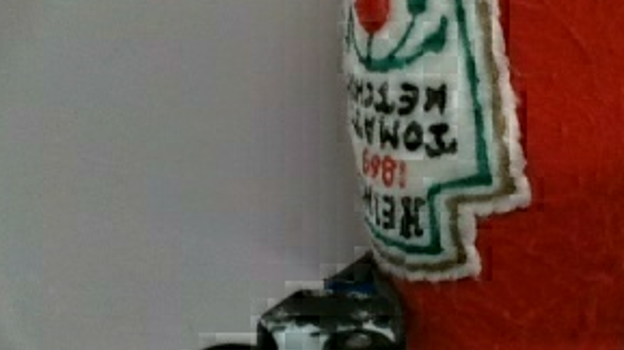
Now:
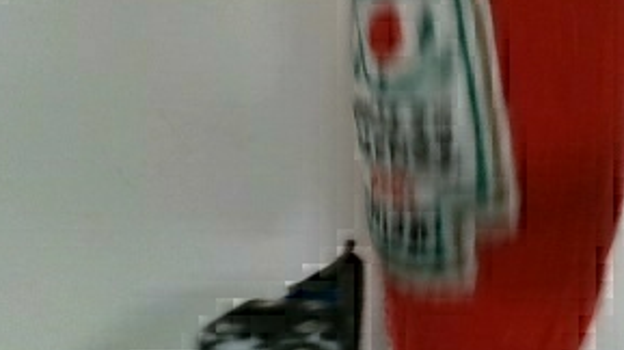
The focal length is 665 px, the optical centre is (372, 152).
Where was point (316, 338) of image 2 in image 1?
on the gripper
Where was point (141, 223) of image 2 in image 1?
out of view
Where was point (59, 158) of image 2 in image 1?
out of view
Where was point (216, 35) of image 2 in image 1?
out of view
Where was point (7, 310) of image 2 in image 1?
out of view
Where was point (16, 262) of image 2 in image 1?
out of view
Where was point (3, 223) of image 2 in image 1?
out of view
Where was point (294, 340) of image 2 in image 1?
on the gripper
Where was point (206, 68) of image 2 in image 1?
out of view
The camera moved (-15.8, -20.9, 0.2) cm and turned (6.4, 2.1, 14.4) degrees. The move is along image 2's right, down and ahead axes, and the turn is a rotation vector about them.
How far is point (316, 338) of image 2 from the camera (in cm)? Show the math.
Match in image 1: it moves with the camera, so can't triangulate
Estimated depth ≈ 11.2 cm
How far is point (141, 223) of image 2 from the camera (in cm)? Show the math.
Match in image 1: out of view, so can't triangulate
Estimated depth ≈ 17.5 cm
